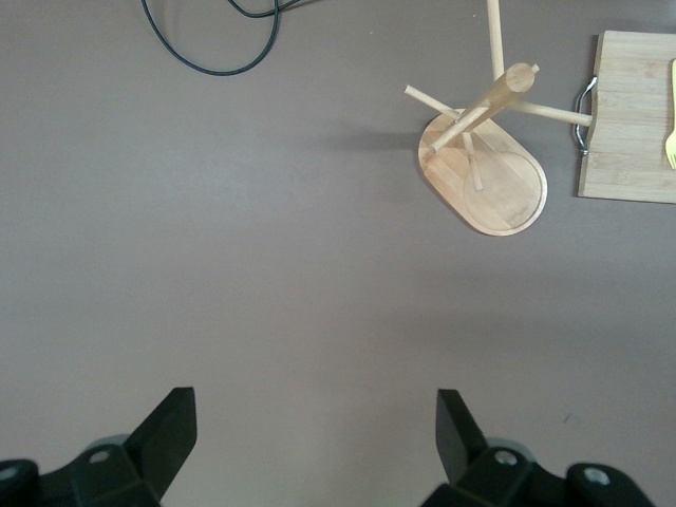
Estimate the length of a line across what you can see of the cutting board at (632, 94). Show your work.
Physical size ≈ 23.8 cm
Opposite edges: (627, 199), (636, 32)
Size in pixels = sqrt((636 - 627)^2 + (199 - 32)^2) = 167 px
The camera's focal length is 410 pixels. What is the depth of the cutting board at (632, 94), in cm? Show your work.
Distance = focal length * physical size / size in pixels = 410 * 23.8 / 167 = 58.4 cm
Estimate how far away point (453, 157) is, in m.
0.621
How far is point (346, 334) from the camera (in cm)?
66.3
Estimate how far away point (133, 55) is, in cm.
63.0
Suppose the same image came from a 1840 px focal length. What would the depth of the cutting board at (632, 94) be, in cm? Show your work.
Distance = focal length * physical size / size in pixels = 1840 * 23.8 / 167 = 262.2 cm
